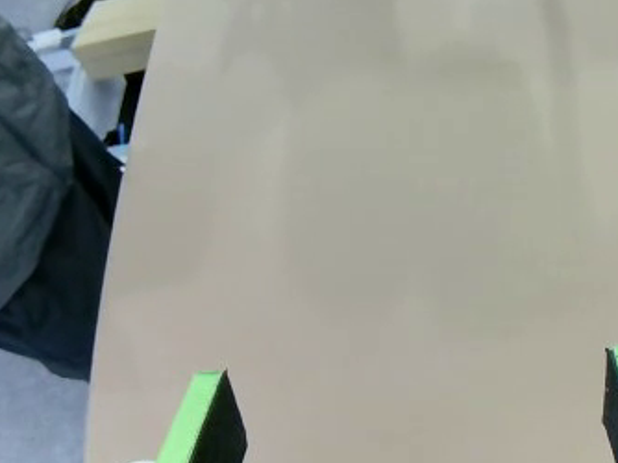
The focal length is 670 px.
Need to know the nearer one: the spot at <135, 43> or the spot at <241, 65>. Of the spot at <135, 43> and the spot at <241, 65>, the one in front from the camera's view is the spot at <241, 65>.
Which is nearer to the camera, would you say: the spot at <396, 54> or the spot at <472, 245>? Out of the spot at <396, 54> and the spot at <472, 245>, closest to the camera is the spot at <472, 245>.
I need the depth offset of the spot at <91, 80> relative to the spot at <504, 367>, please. From the viewpoint, the spot at <91, 80> is farther than the spot at <504, 367> by approximately 53.1in.
